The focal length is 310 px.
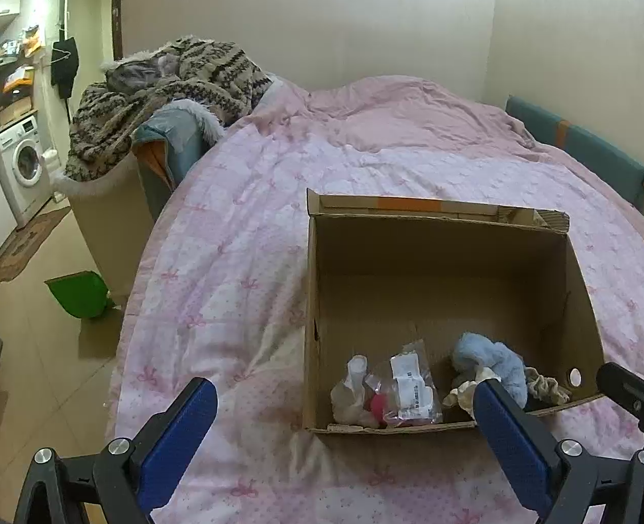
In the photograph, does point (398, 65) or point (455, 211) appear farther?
point (398, 65)

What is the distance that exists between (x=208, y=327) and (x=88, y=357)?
888 mm

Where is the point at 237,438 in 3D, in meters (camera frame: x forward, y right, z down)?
(0.249, -0.081, 0.160)

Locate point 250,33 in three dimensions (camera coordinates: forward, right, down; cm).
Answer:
(126.7, -38.3, -117.1)

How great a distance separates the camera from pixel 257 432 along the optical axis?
9.97 inches

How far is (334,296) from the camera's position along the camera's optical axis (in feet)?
1.153

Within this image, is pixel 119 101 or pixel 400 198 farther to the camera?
pixel 119 101

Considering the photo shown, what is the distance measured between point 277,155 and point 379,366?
1.993 feet

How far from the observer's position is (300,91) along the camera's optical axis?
1.375 metres

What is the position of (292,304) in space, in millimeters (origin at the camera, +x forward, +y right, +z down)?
(382, -36, 52)

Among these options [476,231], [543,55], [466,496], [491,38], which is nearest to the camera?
[466,496]

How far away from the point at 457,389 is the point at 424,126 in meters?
1.181

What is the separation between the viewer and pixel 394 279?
36.1cm

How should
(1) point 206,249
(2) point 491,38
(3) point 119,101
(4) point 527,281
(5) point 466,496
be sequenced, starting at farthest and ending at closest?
1. (2) point 491,38
2. (3) point 119,101
3. (1) point 206,249
4. (4) point 527,281
5. (5) point 466,496

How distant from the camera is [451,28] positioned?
4.374 ft

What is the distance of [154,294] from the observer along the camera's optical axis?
352 mm

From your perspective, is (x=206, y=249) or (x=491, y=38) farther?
(x=491, y=38)

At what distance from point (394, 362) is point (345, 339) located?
88 millimetres

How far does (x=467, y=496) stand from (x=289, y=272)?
1.130 ft

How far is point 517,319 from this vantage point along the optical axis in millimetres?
324

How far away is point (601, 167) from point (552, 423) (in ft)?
3.759

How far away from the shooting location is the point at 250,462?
23.4cm

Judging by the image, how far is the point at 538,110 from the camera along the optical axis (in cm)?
111.9
